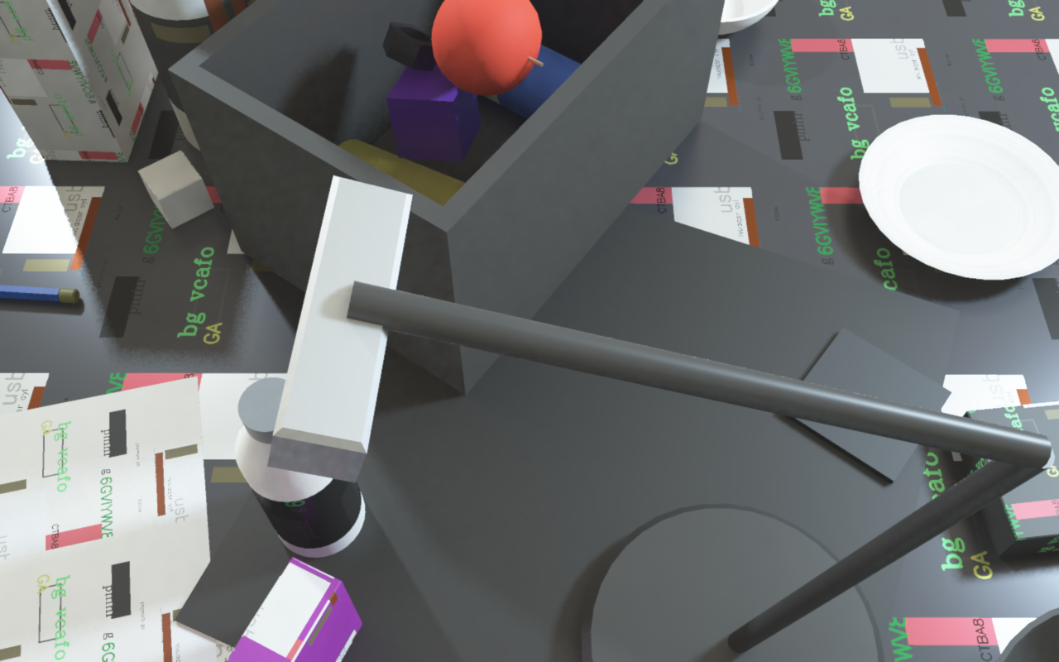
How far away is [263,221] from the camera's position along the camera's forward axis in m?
0.645

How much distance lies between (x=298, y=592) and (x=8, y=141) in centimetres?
47.8

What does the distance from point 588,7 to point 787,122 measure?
0.178 meters

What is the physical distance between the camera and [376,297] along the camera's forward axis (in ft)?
0.938

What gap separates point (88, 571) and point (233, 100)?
28.6cm

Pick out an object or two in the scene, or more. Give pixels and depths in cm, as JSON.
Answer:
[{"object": "block", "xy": [432, 117], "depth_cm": 64.3}, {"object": "plate", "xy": [964, 196], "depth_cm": 73.5}]

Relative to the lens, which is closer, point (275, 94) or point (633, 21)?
point (633, 21)

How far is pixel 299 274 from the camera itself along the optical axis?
675mm

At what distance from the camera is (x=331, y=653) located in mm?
537

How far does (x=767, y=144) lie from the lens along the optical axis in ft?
2.521

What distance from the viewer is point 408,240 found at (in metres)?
0.539

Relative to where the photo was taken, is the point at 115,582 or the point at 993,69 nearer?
the point at 115,582

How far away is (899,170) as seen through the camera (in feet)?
2.440

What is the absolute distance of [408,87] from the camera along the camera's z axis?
0.649 meters

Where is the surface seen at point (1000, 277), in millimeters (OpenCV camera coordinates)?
(316, -36, 675)

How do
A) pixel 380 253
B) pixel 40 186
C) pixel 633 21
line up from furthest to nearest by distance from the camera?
1. pixel 40 186
2. pixel 633 21
3. pixel 380 253

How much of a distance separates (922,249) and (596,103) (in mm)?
271

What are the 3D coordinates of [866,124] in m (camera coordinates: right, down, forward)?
(0.261, -0.160, 0.779)
